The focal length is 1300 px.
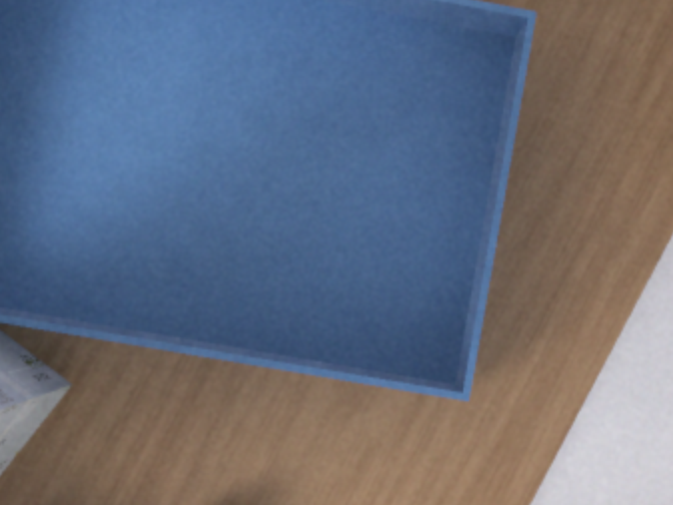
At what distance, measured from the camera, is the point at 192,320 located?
0.636 metres

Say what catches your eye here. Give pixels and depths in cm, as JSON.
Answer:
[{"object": "bin", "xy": [220, 156], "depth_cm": 63.7}]

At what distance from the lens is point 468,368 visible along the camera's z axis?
1.919ft

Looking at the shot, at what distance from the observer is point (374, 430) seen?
63.6 cm

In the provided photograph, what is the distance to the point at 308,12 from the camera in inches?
25.12

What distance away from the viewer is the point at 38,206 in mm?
639

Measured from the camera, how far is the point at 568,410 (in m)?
0.634
